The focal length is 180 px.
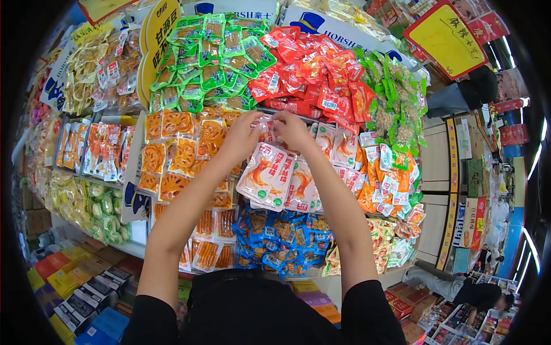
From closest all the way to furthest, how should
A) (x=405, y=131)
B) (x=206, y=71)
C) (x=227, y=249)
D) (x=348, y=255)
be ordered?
(x=348, y=255) → (x=206, y=71) → (x=405, y=131) → (x=227, y=249)

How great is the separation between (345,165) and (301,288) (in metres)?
1.150

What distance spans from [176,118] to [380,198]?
0.607m

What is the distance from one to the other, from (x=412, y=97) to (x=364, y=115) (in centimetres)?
24.7

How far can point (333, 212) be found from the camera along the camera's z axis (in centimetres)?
33.3

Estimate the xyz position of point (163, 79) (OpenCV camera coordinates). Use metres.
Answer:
(-0.299, -0.253, 0.317)

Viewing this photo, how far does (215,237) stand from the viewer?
0.494 meters

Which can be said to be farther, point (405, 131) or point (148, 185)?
point (405, 131)

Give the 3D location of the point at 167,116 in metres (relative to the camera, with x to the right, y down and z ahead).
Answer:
(-0.274, -0.150, 0.339)

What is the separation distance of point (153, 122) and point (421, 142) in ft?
2.749

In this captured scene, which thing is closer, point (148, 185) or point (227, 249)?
point (148, 185)

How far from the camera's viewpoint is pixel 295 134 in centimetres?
36.6

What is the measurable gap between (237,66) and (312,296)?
4.572 feet

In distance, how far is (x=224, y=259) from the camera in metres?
0.512

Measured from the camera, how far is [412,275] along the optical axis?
1.742 m

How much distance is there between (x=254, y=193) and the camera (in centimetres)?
39.2

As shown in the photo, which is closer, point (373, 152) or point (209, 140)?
point (209, 140)

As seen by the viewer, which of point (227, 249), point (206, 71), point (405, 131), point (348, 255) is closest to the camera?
point (348, 255)

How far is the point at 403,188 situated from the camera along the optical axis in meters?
0.482

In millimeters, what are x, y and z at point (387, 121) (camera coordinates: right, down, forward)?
(309, -171, 434)

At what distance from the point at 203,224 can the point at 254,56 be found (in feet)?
1.600

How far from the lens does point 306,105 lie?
431 mm

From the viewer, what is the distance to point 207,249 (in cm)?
48.0
